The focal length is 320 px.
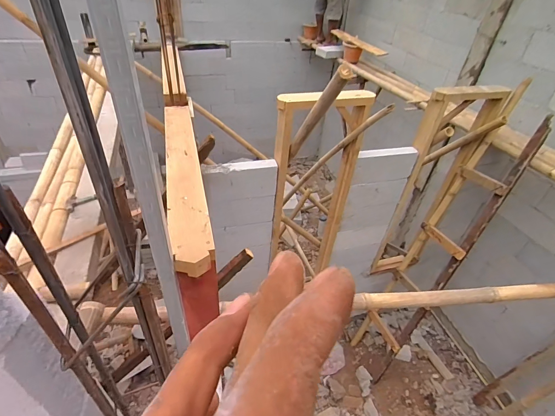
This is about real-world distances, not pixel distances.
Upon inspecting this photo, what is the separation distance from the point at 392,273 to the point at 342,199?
2.781ft

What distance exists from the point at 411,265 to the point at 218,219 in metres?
1.742

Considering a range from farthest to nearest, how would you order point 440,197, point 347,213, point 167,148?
point 440,197 → point 347,213 → point 167,148

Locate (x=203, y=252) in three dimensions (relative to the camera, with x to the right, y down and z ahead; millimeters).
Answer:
(-168, 101, 711)

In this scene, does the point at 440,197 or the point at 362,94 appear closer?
the point at 362,94

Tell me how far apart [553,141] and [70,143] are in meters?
2.807

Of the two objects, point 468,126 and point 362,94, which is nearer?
point 362,94

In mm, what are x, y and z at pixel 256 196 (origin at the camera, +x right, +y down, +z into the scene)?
(-122, -63, 1764)

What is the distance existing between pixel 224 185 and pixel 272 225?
0.417 metres

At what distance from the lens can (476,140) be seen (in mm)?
1982

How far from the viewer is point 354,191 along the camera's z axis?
2.011 m

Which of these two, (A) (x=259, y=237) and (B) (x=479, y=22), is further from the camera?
(B) (x=479, y=22)

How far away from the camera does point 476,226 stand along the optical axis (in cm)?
204.6

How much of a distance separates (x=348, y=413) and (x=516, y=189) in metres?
1.955

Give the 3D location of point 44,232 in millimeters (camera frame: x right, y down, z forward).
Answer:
(-881, 92, 1174)

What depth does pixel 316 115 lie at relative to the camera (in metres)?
1.328

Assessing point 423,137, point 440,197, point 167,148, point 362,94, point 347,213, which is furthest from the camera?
point 440,197

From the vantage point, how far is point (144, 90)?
2.096 m

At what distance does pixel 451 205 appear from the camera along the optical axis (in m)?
2.188

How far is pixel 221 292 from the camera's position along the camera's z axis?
186.4 cm

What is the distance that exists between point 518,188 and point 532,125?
397mm

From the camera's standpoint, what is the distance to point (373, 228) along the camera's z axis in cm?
218.4

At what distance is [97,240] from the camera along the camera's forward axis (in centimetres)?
115.7
